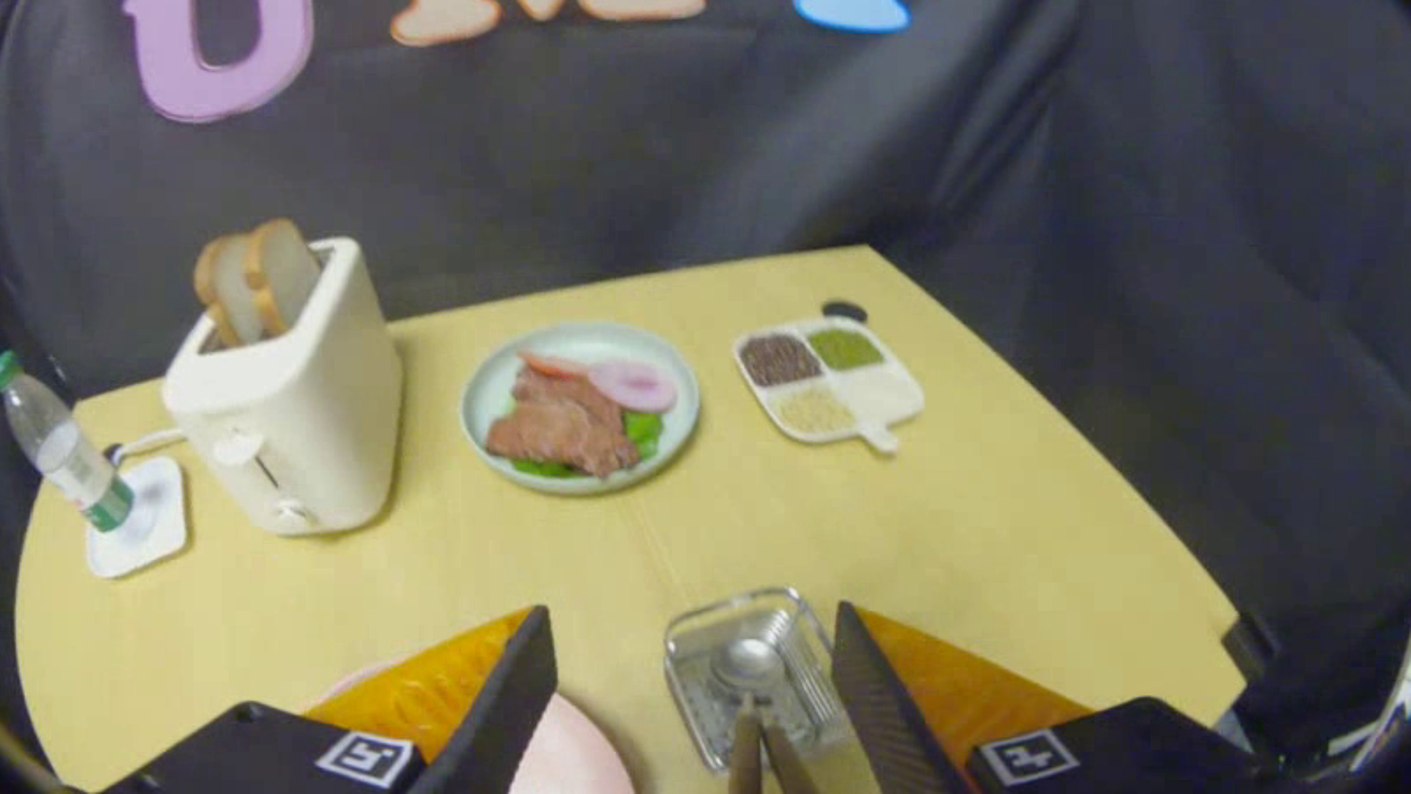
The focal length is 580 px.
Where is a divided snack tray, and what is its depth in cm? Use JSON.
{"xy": [829, 404], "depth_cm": 50.2}
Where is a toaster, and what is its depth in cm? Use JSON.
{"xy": [282, 404], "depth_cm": 26.8}
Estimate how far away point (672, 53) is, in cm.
54.7
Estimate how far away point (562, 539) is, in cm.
38.7
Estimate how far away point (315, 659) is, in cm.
27.8
